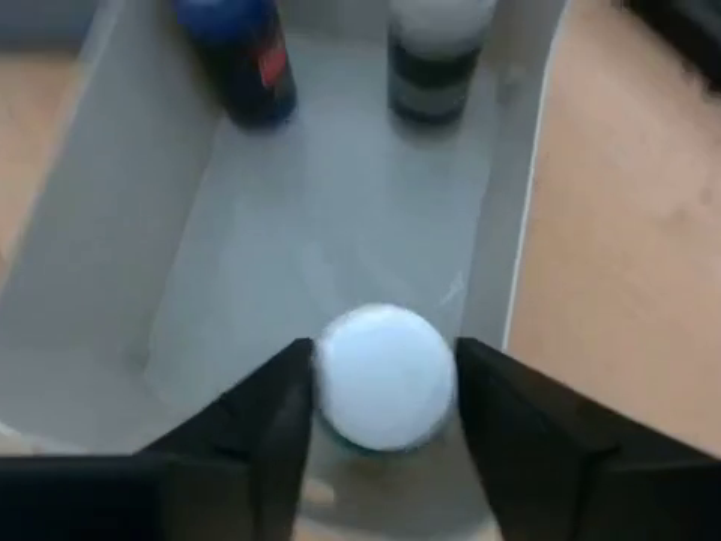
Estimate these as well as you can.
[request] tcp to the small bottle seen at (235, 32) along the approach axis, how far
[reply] About 7.5 centimeters
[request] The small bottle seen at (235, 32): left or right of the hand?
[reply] Left
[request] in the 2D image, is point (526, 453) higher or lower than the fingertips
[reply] Lower
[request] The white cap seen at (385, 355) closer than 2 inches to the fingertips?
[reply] Yes
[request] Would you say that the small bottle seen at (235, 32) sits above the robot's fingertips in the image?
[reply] Yes
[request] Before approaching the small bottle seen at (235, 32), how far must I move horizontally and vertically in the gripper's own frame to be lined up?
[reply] 4.3 centimeters left; 7.4 centimeters up
